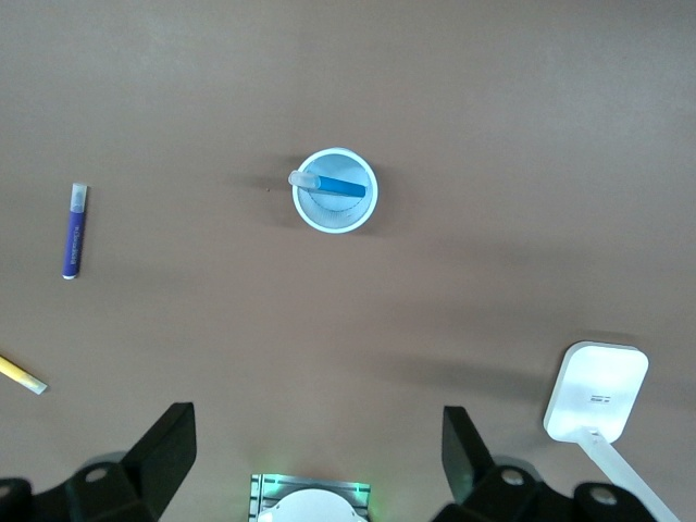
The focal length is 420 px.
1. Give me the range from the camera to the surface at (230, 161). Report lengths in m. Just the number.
0.529
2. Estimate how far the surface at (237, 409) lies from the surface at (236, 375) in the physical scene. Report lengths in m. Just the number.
0.060
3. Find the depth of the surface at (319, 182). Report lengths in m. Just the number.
0.453
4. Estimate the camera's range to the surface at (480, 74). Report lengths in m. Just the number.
0.500
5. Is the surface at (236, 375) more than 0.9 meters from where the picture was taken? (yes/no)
no
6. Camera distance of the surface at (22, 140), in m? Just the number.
0.520
